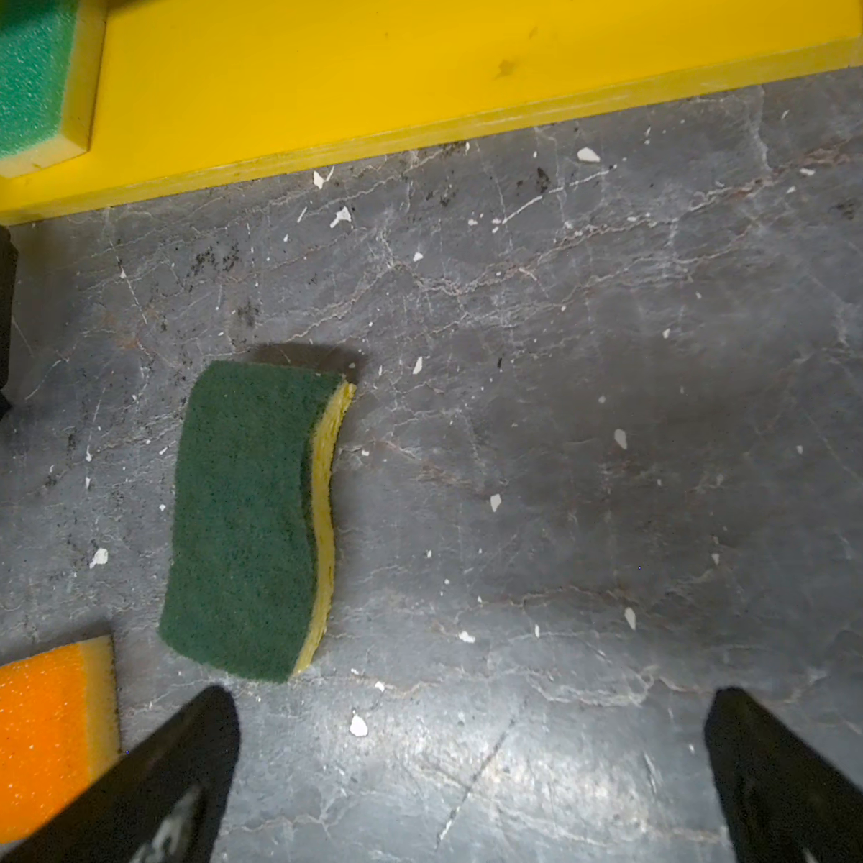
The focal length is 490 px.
the dark-green sponge at x=247, y=600 width (real)	6.5 cm
farther from viewpoint the dark-green sponge at x=247, y=600 vs the orange sponge at x=12, y=735	The orange sponge
